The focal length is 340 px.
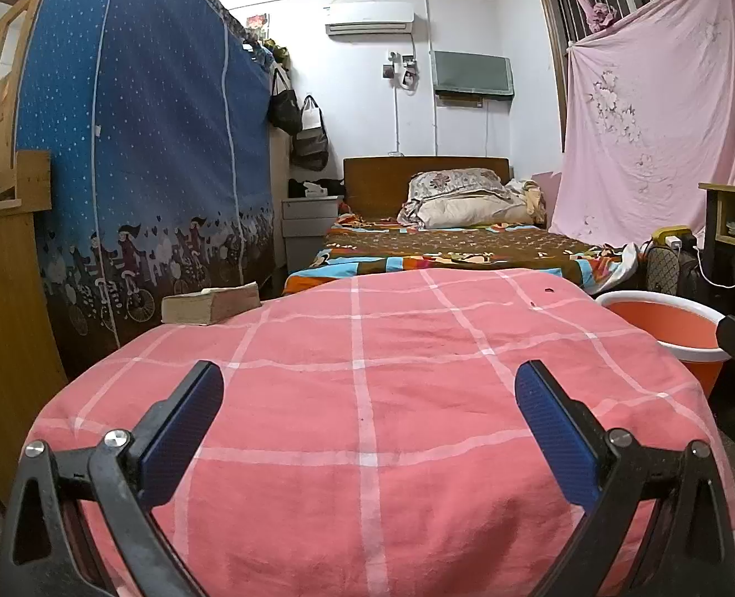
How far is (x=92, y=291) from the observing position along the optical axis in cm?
65.7

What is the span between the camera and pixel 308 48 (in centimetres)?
240.9

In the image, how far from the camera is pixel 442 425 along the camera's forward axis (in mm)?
195

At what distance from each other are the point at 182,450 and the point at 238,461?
4.32 inches

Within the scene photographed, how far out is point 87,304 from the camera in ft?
2.178

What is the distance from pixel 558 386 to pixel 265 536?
14.6 cm

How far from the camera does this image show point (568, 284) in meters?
0.422

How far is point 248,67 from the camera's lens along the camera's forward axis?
1.433m

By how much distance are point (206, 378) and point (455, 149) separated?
3.001 meters

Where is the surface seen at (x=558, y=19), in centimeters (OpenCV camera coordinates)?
(131.4, -184.0, 143.0)

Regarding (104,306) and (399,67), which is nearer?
(104,306)

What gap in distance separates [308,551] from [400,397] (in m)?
0.124

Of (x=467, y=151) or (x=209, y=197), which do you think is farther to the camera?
(x=467, y=151)

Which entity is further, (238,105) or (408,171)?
(408,171)

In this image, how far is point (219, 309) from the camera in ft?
1.284

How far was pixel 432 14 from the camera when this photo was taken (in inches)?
89.83

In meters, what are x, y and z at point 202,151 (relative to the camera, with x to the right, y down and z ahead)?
(-0.611, -0.529, 1.063)

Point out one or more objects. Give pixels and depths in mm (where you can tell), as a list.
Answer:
- bed (455,248)
- bin (665,326)
- thick old book (210,304): 377 mm
- pink checked cloth (371,414): 210 mm
- blue fabric wardrobe (148,137): 747 mm
